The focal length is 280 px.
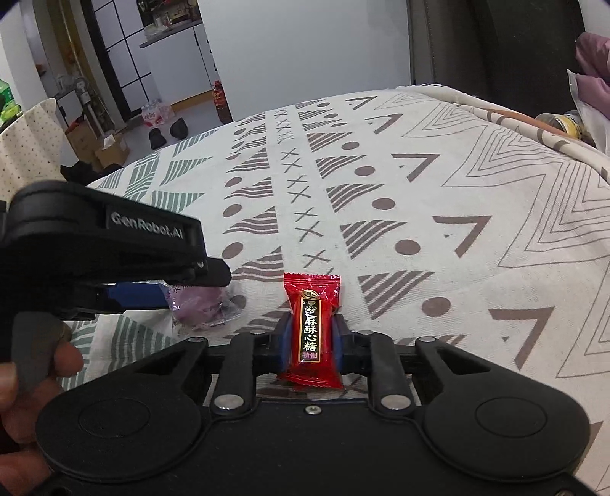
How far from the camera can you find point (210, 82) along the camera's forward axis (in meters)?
2.060

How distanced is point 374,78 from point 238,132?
3.769ft

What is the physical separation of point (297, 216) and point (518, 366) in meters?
0.191

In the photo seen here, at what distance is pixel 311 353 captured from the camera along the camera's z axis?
12.0cm

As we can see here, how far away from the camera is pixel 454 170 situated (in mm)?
217

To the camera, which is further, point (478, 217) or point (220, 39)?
point (220, 39)

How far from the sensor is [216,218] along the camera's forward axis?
24.7 cm

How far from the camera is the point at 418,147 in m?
0.249

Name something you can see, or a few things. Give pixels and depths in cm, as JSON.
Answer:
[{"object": "red candy", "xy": [312, 324], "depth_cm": 13.0}]

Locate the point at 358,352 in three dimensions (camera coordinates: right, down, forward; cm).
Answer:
(1.6, 3.5, 9.2)

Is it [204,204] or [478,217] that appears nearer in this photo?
[478,217]

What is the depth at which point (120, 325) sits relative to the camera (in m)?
0.184

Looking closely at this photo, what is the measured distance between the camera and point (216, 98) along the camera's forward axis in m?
1.488

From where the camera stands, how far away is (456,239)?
0.590 ft

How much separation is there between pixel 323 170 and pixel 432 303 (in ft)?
0.524

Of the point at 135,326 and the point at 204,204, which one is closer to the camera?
the point at 135,326

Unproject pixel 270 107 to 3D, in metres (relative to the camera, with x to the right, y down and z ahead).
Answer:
(-0.208, -0.694, 1.252)

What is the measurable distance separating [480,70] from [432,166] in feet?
0.939
